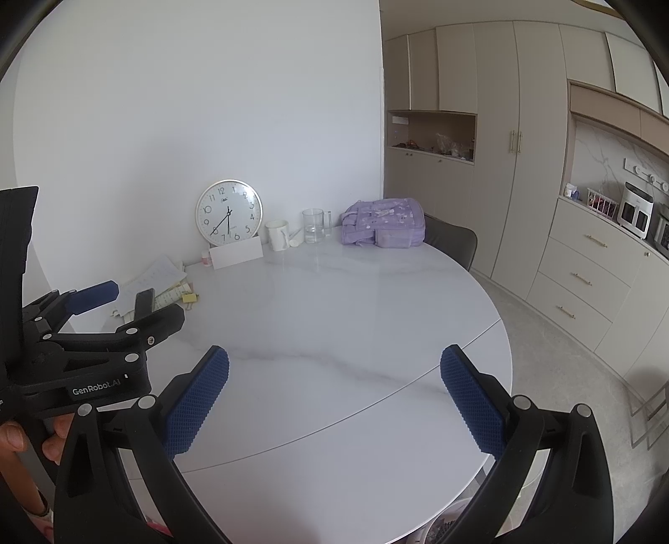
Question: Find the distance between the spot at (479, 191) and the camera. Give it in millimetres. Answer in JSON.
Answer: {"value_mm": 1843}

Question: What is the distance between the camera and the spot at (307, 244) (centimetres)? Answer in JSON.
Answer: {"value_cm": 101.1}

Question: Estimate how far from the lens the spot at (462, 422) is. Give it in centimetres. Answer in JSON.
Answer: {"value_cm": 38.3}

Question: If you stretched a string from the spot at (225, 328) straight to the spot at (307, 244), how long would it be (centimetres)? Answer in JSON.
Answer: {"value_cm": 50.0}

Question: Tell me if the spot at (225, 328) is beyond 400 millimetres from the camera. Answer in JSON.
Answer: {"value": true}

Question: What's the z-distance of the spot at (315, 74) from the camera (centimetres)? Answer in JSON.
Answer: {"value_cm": 78.9}

